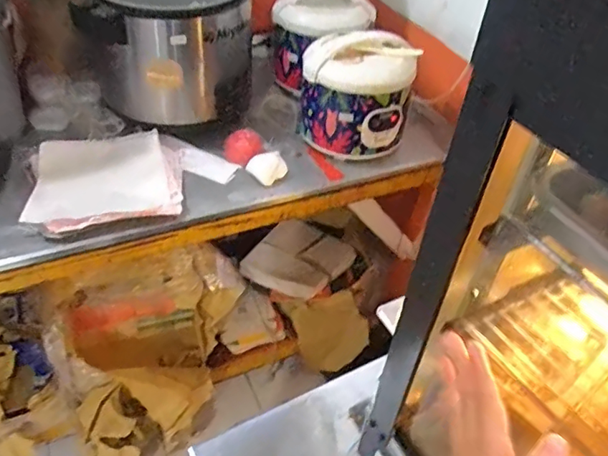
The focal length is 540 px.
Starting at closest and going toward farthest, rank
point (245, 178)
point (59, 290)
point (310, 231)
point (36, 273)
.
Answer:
point (36, 273) → point (245, 178) → point (59, 290) → point (310, 231)

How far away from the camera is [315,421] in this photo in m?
0.78

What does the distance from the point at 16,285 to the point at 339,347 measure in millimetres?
976

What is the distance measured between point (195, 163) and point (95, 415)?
679 millimetres

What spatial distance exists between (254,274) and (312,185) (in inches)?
24.95

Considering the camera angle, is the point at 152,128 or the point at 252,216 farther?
the point at 152,128

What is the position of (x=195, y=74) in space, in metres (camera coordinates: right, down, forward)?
(-0.262, -0.369, 1.292)

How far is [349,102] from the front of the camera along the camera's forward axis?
3.887 feet

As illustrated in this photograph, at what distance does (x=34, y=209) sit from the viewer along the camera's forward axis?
3.542 feet

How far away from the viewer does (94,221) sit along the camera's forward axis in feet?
3.38

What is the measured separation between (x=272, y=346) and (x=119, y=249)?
0.69m

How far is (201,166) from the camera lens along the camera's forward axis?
3.943 feet

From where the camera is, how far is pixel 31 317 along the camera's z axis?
1.48 m

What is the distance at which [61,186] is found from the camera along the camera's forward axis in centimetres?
114.3

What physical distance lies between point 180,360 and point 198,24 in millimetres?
886

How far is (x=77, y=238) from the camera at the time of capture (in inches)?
40.62

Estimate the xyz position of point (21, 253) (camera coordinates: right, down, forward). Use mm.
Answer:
(-534, 48, 1012)

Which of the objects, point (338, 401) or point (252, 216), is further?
point (252, 216)

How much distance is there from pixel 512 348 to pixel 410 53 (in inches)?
32.88

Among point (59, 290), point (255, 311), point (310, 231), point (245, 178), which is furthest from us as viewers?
point (310, 231)

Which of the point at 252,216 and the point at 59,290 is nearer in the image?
the point at 252,216

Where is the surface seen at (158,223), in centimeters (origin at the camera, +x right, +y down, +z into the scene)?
(-28.8, -0.9, 106.4)

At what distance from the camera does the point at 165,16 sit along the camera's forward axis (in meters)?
1.15
